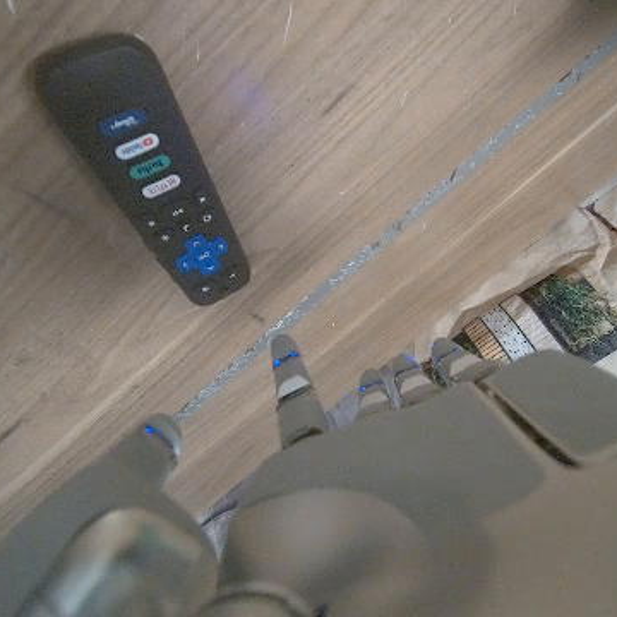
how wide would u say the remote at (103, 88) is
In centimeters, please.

Roughly 4 cm

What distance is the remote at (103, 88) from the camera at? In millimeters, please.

Roughly 133 mm

